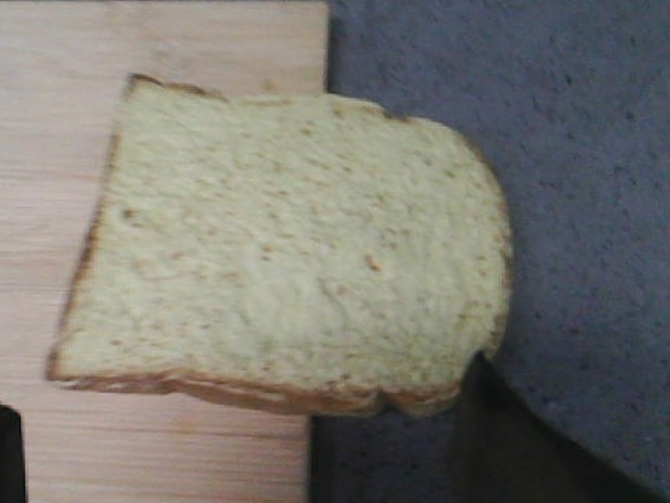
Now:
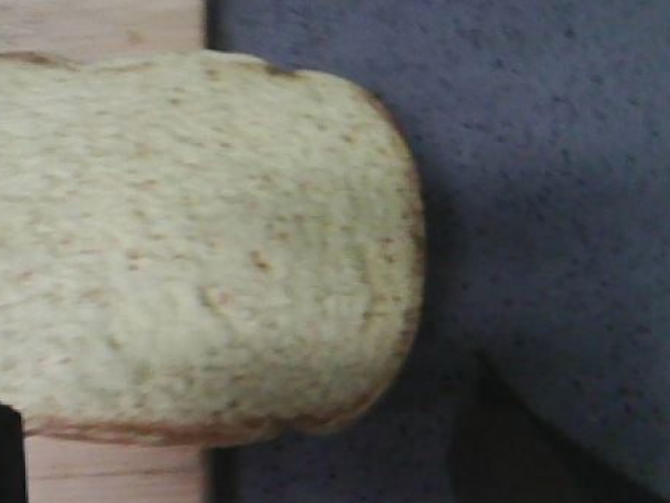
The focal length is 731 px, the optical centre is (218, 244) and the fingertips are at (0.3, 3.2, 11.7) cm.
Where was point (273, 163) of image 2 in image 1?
[386, 187]
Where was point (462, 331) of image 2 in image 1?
[534, 352]
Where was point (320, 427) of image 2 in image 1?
[418, 405]
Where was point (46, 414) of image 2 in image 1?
[187, 368]
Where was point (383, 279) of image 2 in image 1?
[476, 288]
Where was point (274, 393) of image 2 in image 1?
[381, 371]
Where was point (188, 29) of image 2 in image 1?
[312, 82]
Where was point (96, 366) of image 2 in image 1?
[230, 334]
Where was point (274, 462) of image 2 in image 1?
[363, 448]
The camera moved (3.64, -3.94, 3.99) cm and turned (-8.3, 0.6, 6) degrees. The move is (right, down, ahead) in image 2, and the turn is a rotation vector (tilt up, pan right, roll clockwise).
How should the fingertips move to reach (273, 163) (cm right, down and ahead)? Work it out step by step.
Same point in image 1: (386, 187)
Lens distortion: small
Corrected for the turn = (386, 187) rotated by (8.3, -0.6, -6) degrees = (369, 61)
Disparity in y = 61 − 163 = -102 px
Pixels from centre = 61 − 244 = -183 px
Depth = (focal length × move down − pixels from centre × move ahead) / disparity = (731 × (-3.94) − (-183) × 3.99) / (-102) = (-2880.14 − (-730.17)) / (-102) = -2149.97 / (-102) = 21.1 cm
Right of the camera = (x − centre x) × depth / focal length = (273 − 218) × 21.1 / 731 = 1.6 cm
Down from the camera = (y − centre y) × depth / focal length = (163 − 244) × 21.1 / 731 = -2.3 cm
Offset = (right, down, depth) − fingertips = (1.6, -2.3, 21.1) − (0.3, 3.2, 11.7) = (1.3, -5.5, 9.4) cm
Between the fingers? no
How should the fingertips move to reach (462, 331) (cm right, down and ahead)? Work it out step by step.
Same point in image 1: (534, 352)
Lens distortion: small
Corrected for the turn = (534, 352) rotated by (8.3, -0.6, -6) degrees = (527, 213)
Disparity in y = 213 − 331 = -118 px
Pixels from centre = 213 − 244 = -31 px
Depth = (focal length × move down − pixels from centre × move ahead) / disparity = (731 × (-3.94) − (-31) × 3.99) / (-118) = (-2880.14 − (-123.69)) / (-118) = -2756.45 / (-118) = 23.4 cm
Right of the camera = (x − centre x) × depth / focal length = (462 − 218) × 23.4 / 731 = 7.8 cm
Down from the camera = (y − centre y) × depth / focal length = (331 − 244) × 23.4 / 731 = 2.8 cm
Offset = (right, down, depth) − fingertips = (7.8, 2.8, 23.4) − (0.3, 3.2, 11.7) = (7.5, -0.4, 11.7) cm
Between the fingers? no
